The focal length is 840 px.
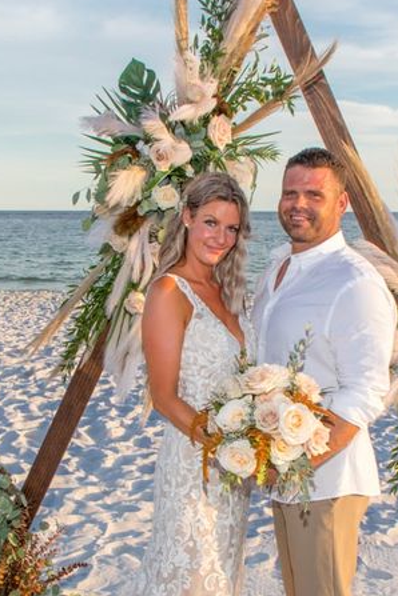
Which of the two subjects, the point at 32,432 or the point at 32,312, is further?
the point at 32,312

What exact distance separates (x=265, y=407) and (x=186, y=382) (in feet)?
1.92

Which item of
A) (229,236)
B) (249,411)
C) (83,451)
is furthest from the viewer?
(83,451)

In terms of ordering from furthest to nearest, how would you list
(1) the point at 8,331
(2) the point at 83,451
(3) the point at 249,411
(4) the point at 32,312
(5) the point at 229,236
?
(4) the point at 32,312 → (1) the point at 8,331 → (2) the point at 83,451 → (5) the point at 229,236 → (3) the point at 249,411

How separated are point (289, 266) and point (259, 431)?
82 centimetres

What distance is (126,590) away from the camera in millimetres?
3388

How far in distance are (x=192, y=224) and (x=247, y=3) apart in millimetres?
1001

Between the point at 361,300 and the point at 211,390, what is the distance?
654 millimetres

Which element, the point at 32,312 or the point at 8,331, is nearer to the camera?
the point at 8,331

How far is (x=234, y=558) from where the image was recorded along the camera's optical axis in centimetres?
323

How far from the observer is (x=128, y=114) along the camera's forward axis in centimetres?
369

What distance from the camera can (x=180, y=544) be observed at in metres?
3.15

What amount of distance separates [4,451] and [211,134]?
459 centimetres

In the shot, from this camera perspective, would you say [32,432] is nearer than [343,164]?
No

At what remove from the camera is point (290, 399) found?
2.68 meters

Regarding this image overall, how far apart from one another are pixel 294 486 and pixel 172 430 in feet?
2.03

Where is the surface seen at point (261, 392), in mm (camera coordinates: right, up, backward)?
(201, -306, -2697)

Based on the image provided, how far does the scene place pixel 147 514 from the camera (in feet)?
19.1

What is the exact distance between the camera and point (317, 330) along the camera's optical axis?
2999mm

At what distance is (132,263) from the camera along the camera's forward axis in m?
3.67

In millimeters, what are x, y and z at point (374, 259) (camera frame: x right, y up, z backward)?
(727, 160, -3475)

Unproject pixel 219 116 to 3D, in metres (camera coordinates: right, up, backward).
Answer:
(0.09, 0.75, -3.57)

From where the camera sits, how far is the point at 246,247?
3329 millimetres
